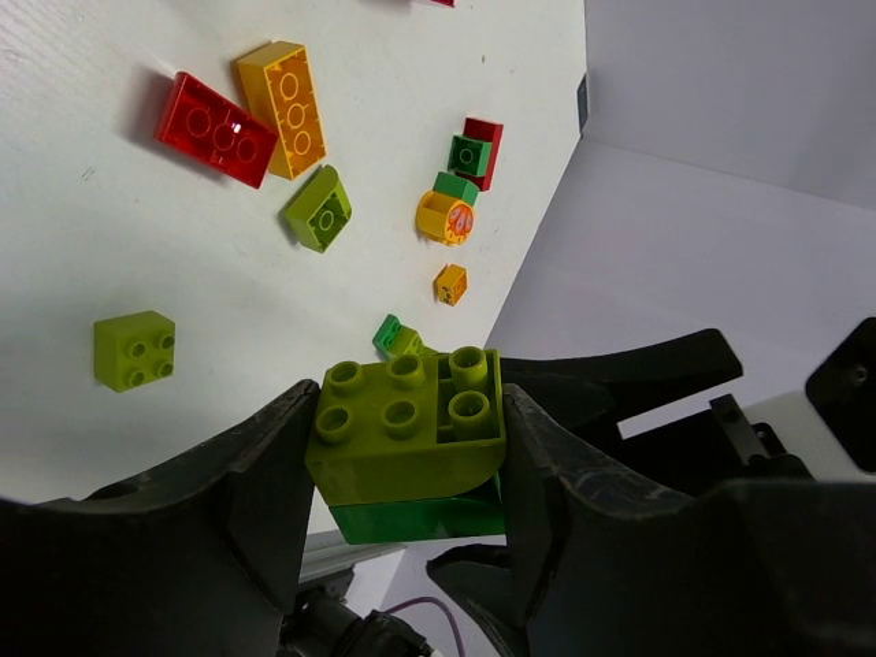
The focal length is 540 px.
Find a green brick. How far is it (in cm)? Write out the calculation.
Location: (132, 342)
Endpoints: (134, 314), (134, 386)
Size in pixels = 386 - 314 = 72 px
Real size ≈ 3.7 cm
Distance from the camera = focal length * real size / size in pixels = 540 * 3.7 / 72 = 27.8 cm
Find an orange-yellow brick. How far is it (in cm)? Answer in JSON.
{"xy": [275, 71], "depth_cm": 27.3}
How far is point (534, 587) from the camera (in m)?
0.097
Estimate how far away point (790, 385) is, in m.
0.742
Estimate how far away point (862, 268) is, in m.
0.750
